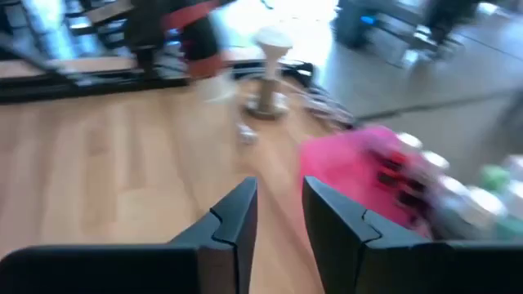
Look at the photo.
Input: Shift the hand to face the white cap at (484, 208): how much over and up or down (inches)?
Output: Go 7.1 inches to the right and 3.0 inches down.
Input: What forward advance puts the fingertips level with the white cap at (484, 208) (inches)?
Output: Around 3.8 inches to go.
